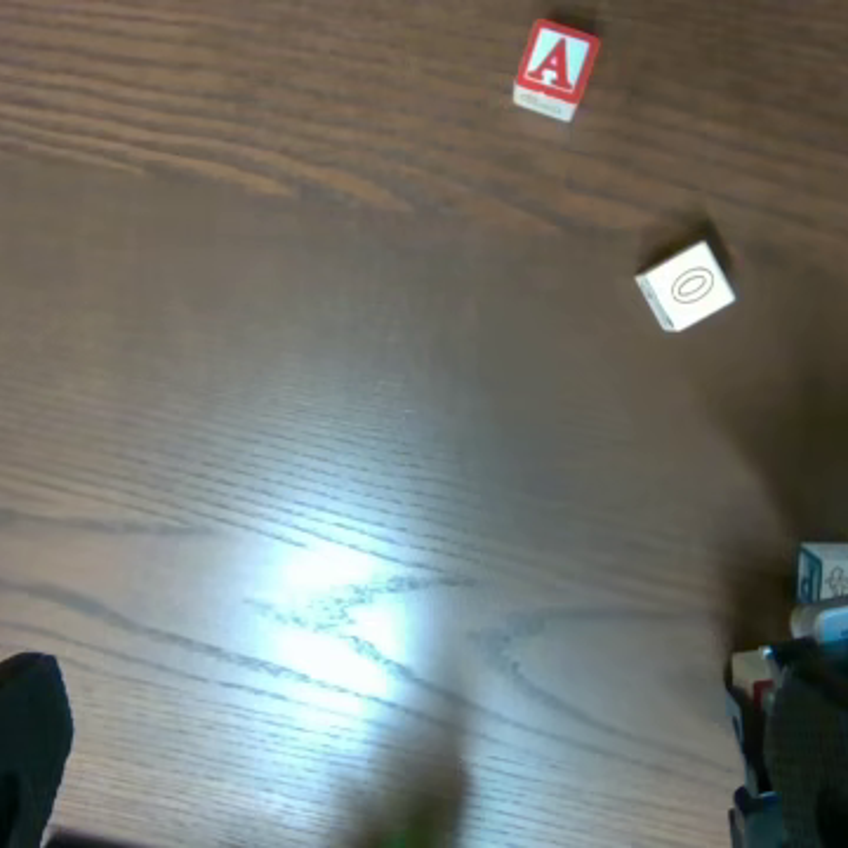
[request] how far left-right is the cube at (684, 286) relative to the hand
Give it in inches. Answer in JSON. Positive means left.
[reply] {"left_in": -4.8}
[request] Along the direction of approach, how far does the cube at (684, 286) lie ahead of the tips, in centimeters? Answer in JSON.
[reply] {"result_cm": 26.5}
